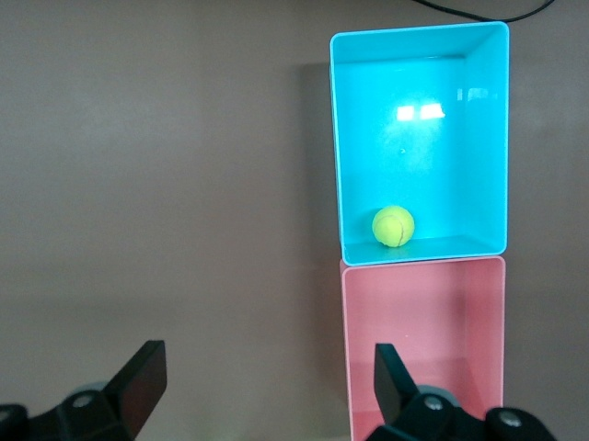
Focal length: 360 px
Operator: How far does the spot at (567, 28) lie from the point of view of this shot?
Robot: 56.7 cm.
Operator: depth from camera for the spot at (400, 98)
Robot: 58.3 cm.
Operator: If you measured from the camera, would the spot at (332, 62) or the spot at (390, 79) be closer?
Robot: The spot at (332, 62).
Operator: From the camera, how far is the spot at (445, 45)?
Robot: 53.3 cm.
